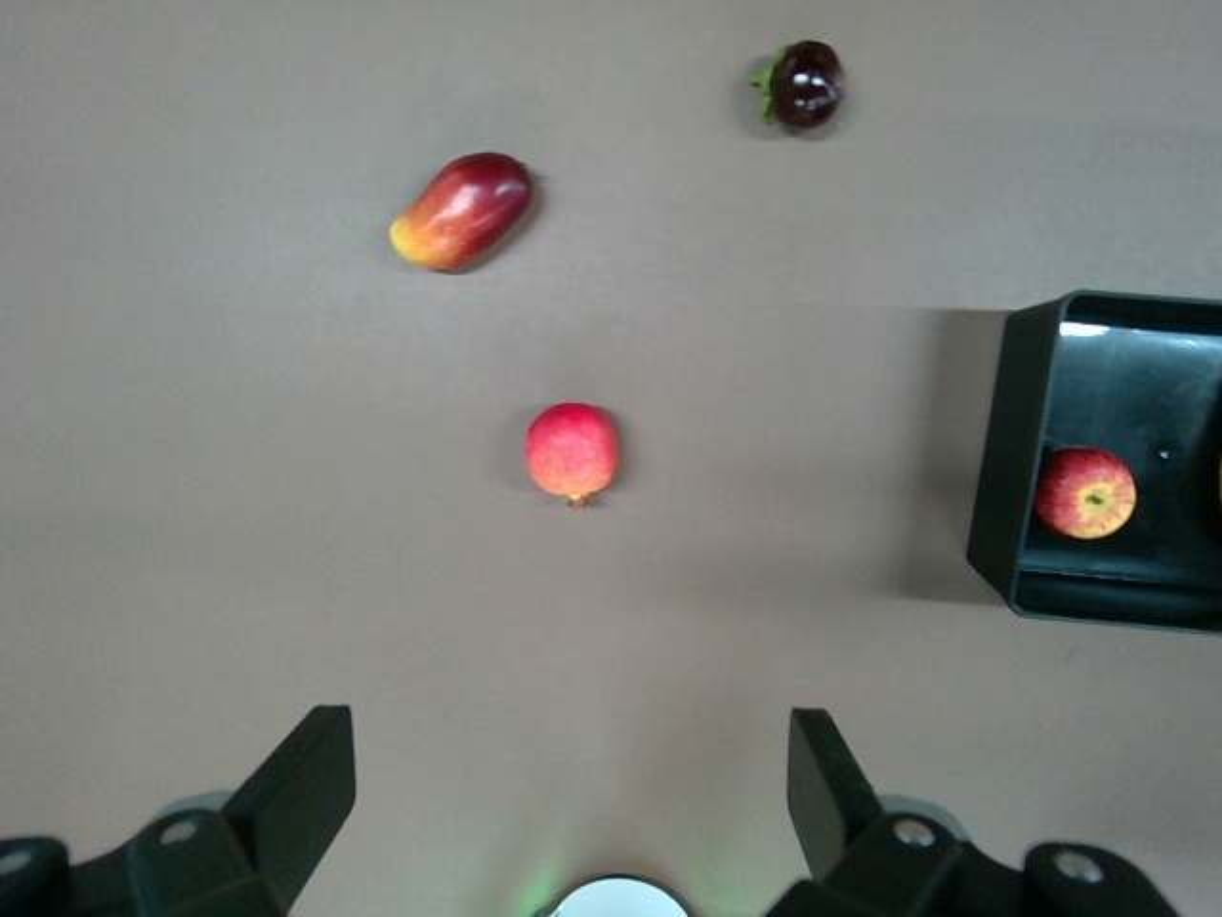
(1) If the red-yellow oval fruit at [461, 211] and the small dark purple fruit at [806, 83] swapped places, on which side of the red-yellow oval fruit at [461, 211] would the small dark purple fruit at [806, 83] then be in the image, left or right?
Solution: Left
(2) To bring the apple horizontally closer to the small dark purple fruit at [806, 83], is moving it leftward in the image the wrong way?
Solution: No
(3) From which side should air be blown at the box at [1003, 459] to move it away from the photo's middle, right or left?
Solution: Left
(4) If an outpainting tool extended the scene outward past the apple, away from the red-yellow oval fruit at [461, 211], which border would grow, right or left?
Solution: Right
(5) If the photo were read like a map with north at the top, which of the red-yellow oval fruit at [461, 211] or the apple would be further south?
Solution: The apple
